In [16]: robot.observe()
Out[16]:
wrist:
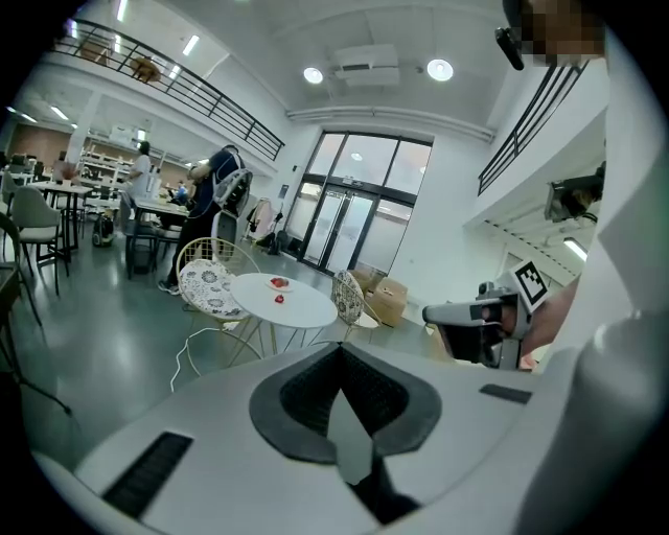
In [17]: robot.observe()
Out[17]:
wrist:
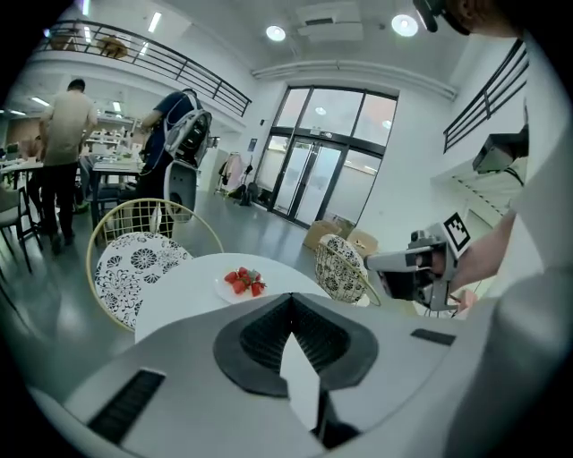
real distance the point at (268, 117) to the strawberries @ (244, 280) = 500 cm
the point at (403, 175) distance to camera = 236 cm
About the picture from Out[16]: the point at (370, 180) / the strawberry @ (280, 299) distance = 429 cm
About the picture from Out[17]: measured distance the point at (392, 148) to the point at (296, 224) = 317 cm
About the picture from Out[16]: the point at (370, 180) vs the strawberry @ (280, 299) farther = the point at (370, 180)
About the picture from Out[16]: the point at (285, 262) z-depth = 413 cm
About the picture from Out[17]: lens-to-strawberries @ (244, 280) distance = 33 cm
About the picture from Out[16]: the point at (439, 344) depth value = 250 cm
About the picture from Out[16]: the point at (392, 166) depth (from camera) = 372 cm
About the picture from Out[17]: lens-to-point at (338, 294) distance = 65 cm
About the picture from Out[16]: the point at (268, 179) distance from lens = 485 cm
